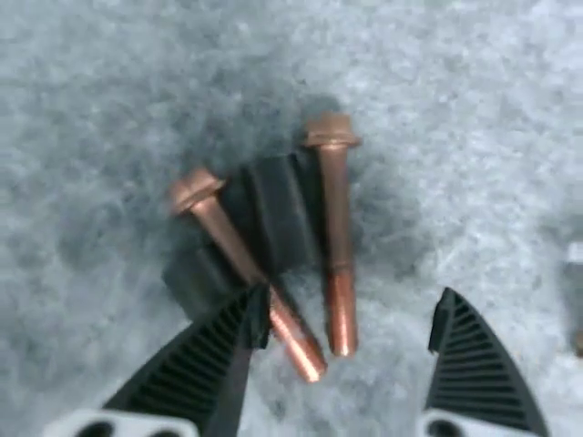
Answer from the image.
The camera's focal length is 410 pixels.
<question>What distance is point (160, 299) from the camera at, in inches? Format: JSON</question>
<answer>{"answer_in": 5.1}</answer>
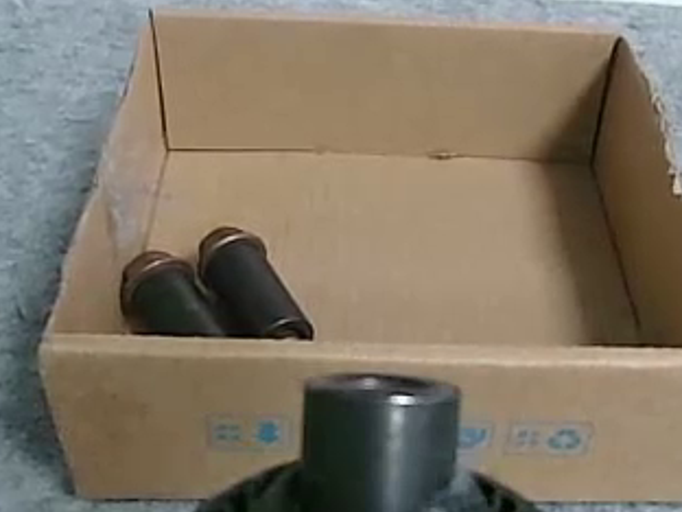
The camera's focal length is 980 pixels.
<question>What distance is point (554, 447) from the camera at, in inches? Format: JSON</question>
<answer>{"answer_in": 8.7}</answer>
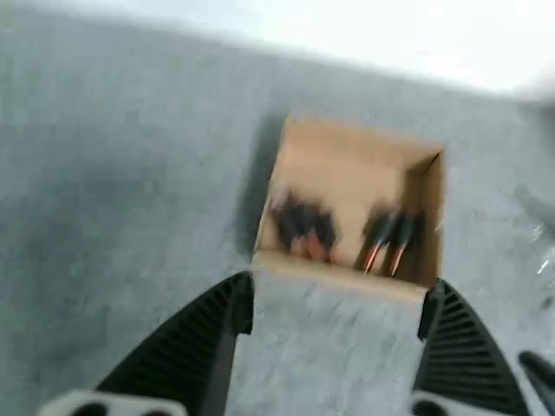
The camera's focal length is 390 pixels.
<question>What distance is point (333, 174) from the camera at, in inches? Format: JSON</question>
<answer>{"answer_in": 15.6}</answer>
